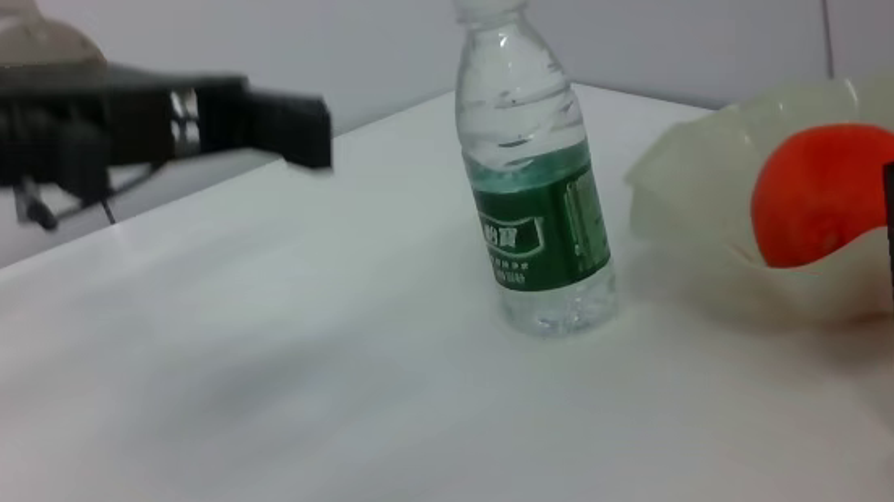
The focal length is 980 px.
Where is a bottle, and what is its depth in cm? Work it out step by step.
Location: (517, 109)
Edge pixels: (466, 161), (585, 137)
Size in pixels = √((585 - 466)² + (161 - 137)²) = 121 px
True size ≈ 5.6 cm
Distance = focal length · true size / size in pixels = 980 · 5.6 / 121 = 45.4 cm
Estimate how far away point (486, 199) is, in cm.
46.5
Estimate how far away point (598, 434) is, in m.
0.41
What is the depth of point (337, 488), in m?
0.42
